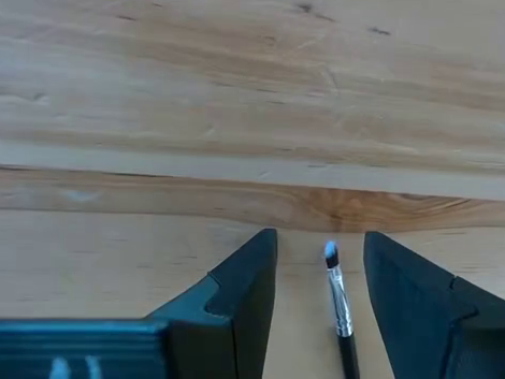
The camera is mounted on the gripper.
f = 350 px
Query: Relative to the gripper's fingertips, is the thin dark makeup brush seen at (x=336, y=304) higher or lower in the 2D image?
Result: In the 2D image, the thin dark makeup brush seen at (x=336, y=304) appears lower than the gripper's fingertips.
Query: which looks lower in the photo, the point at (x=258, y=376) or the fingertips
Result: In the photo, the point at (x=258, y=376) appears lower than the fingertips.
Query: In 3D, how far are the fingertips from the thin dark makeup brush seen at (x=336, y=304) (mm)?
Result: Around 30 millimeters, I'd say.
